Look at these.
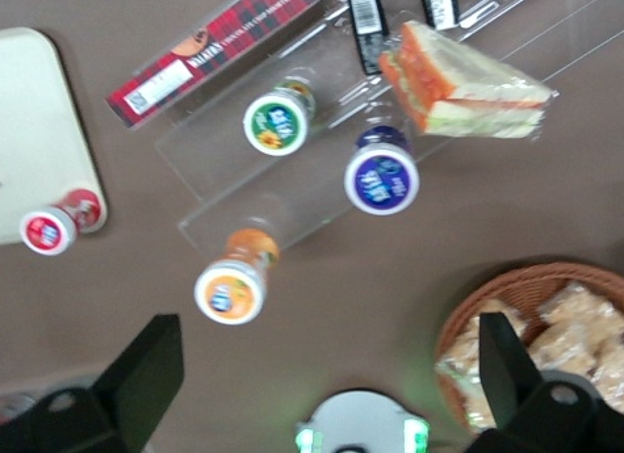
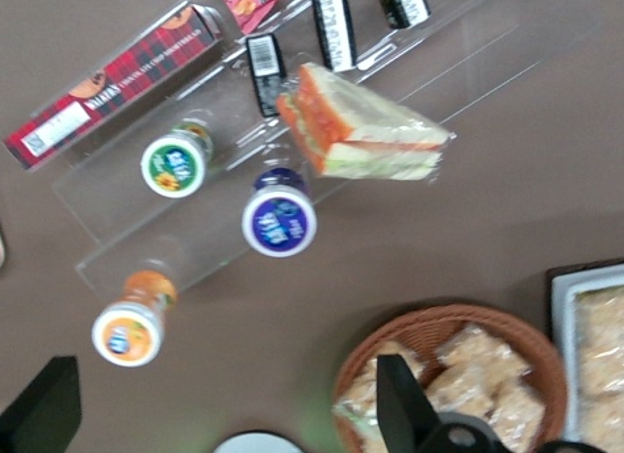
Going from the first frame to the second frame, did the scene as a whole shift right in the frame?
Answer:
no
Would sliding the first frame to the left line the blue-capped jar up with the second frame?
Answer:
yes
